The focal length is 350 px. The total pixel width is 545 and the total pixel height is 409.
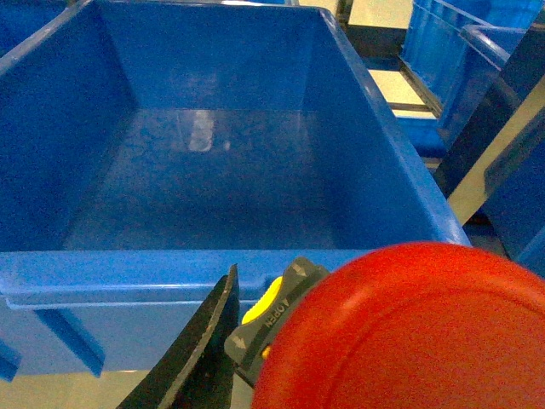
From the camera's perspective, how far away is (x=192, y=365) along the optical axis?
0.07 m

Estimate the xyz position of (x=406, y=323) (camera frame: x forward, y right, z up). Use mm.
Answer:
(61, 22, -19)

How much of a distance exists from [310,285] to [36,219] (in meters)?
0.36

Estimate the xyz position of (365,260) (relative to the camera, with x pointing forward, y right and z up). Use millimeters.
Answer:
(68, 16, -9)

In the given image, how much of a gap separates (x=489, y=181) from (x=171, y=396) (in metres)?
0.32

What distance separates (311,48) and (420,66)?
40.8 centimetres

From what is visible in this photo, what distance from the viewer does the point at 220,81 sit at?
580mm

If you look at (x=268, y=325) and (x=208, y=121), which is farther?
(x=208, y=121)

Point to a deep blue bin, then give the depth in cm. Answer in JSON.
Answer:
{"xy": [212, 170], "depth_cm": 49.3}

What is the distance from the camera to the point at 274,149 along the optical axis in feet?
1.76

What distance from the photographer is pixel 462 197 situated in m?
0.33

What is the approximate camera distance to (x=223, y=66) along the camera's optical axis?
1.848ft

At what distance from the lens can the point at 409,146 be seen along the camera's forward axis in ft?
0.85

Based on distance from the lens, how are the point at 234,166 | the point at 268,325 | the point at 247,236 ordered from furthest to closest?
1. the point at 234,166
2. the point at 247,236
3. the point at 268,325

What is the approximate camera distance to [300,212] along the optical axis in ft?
1.46

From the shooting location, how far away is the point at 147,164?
49.0cm

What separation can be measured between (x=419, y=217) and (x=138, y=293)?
16.5 centimetres

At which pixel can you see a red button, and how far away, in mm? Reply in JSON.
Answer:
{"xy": [410, 333], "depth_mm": 59}

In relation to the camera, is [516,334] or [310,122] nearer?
[516,334]
